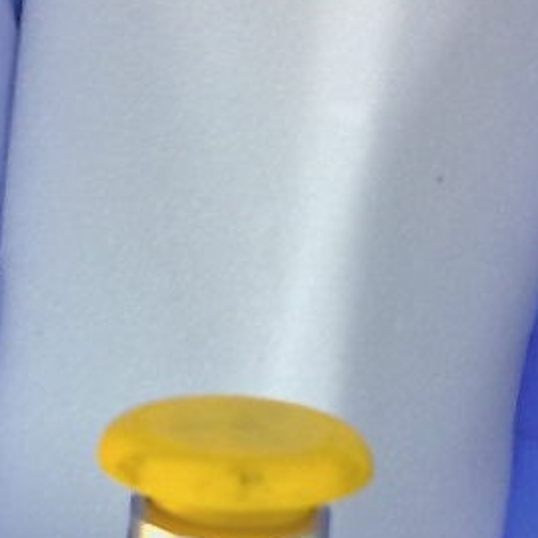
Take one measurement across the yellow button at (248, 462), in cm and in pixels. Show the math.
Real size ≈ 4.2 cm
Edges: (101, 462), (372, 462)
Apparent size = 372 − 101 = 271 px
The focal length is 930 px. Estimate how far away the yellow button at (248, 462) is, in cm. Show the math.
Distance = focal length × real size ÷ apparent size = 930 × 4.2 ÷ 271 = 14.4 cm
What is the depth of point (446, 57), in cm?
30.2
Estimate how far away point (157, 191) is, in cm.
30.1
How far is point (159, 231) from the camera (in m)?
0.303
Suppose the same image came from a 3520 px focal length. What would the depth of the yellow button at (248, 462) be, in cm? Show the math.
Distance = focal length × real size ÷ apparent size = 3520 × 4.2 ÷ 271 = 54.6 cm
